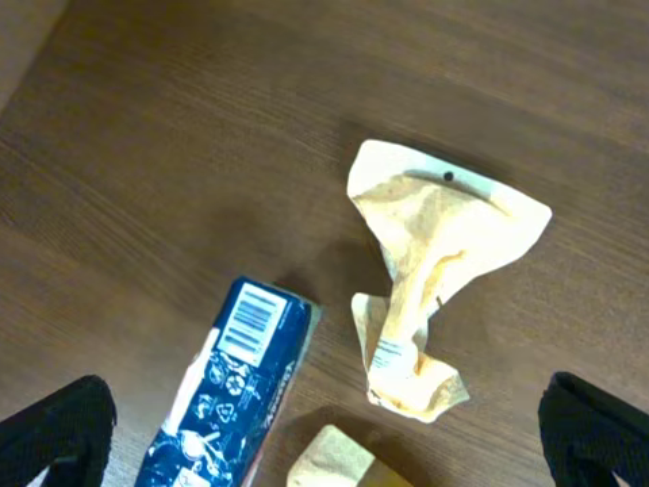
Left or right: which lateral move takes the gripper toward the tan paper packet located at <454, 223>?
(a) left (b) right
(b)
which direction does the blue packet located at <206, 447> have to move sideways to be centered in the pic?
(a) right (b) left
(a)
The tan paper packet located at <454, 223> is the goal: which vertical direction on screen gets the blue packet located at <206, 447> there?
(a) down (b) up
(b)
